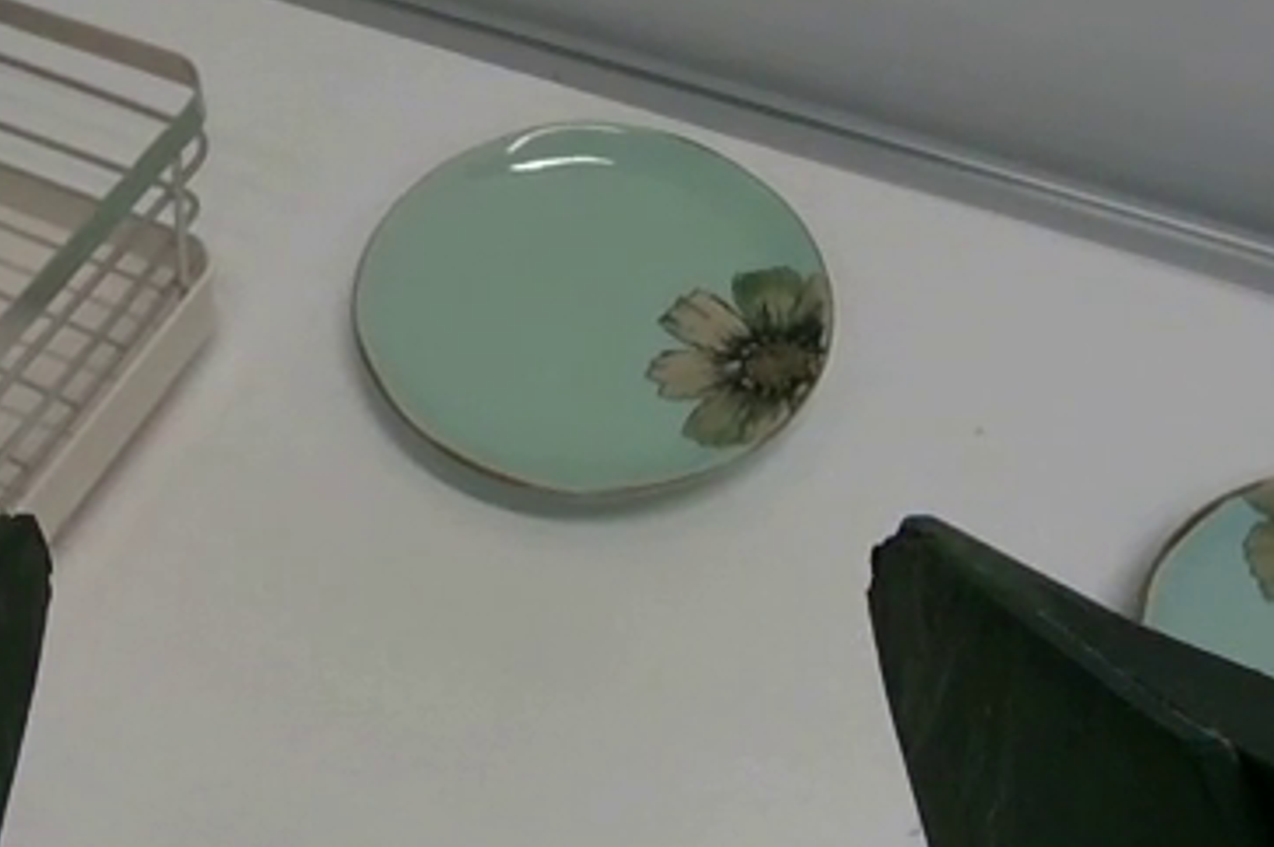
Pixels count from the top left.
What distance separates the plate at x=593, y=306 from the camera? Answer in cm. 59 cm.
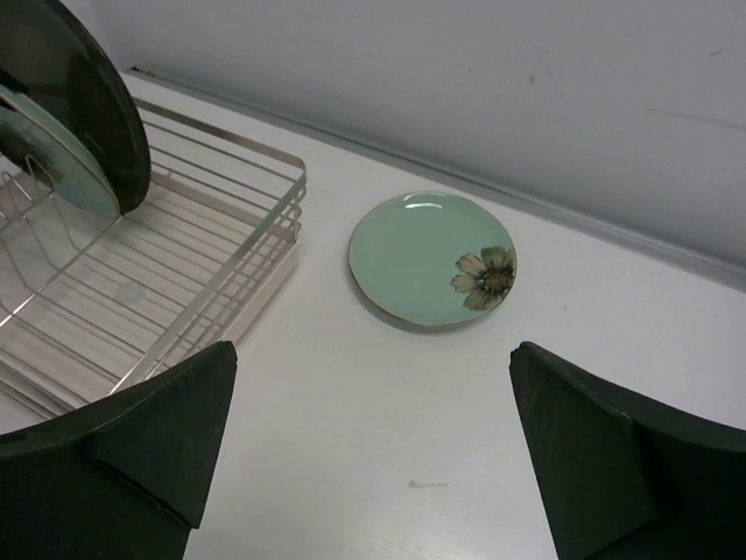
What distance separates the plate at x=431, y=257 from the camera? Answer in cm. 56 cm.
